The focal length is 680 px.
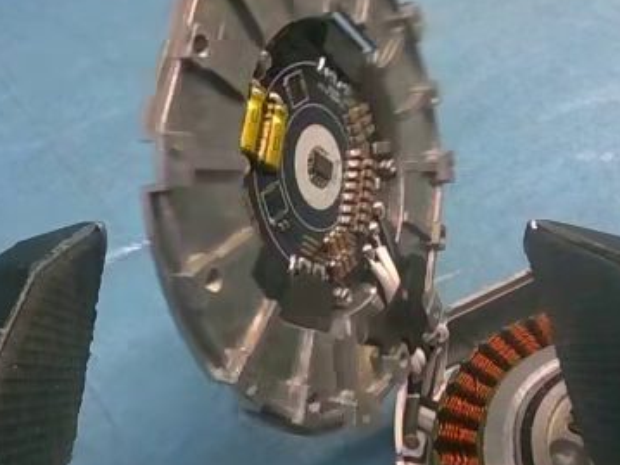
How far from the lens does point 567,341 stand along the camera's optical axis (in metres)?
0.098

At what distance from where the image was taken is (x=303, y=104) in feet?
0.452

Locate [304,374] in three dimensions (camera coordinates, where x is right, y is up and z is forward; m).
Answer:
(-0.001, -0.028, 0.135)

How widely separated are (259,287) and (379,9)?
6.6 centimetres

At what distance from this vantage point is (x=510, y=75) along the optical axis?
290mm

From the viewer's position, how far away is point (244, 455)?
0.166 m

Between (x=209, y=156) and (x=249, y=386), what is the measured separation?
0.041m

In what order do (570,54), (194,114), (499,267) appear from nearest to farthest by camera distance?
(194,114), (499,267), (570,54)

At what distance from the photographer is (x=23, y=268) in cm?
7.8

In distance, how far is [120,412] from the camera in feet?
0.570

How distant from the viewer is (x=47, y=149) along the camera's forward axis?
25.2 centimetres

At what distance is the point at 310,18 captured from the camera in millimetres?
134

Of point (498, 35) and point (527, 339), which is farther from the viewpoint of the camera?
point (498, 35)

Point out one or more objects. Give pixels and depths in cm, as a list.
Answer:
- motor housing (291, 213): 13.5 cm
- rotor (515, 455): 14.3 cm

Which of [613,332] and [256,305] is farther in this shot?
[256,305]

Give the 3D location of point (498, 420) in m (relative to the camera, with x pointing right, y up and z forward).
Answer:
(0.039, -0.039, 0.147)

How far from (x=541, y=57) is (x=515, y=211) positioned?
103mm

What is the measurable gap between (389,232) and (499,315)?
0.136ft
